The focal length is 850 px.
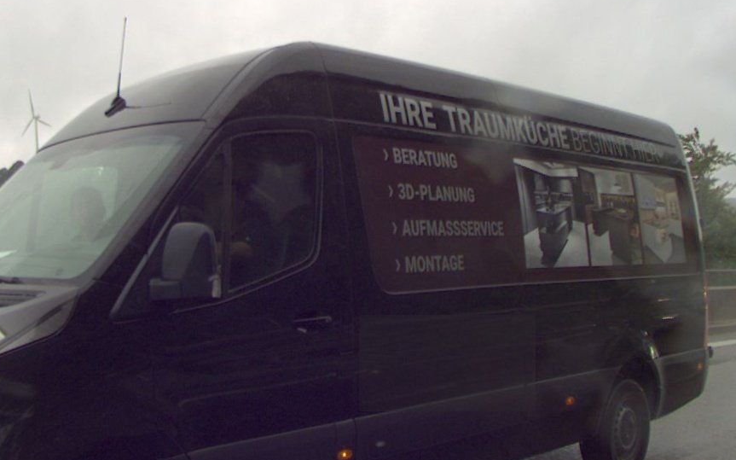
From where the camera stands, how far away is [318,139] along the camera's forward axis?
4170 millimetres

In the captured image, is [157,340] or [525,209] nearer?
[157,340]

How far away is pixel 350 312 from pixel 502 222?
59.7 inches

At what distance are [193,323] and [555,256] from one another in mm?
2895

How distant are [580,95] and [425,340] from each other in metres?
2.26

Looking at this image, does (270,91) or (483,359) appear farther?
(483,359)

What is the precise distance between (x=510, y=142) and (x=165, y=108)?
2.09 m

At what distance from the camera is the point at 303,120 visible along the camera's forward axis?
3.97 meters

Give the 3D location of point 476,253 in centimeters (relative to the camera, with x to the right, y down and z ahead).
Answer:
(59, 13, 488)

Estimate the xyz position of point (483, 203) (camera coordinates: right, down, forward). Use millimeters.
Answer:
(641, -141, 4972)

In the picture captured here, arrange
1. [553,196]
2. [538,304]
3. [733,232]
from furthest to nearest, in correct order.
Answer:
1. [733,232]
2. [553,196]
3. [538,304]

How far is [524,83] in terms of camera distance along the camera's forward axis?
17.9 ft

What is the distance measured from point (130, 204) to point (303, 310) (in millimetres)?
1553

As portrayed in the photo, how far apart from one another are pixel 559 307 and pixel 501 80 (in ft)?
4.43

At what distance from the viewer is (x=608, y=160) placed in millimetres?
6216

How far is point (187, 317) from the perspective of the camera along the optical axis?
3252 millimetres

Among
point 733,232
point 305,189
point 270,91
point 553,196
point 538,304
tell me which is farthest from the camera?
point 733,232

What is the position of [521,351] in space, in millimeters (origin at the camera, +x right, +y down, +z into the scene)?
(866, 674, 5070)

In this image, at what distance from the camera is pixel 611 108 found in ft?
20.9

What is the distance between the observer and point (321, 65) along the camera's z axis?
423 centimetres

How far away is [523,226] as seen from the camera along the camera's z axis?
17.2 feet

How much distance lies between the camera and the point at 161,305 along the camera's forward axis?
132 inches
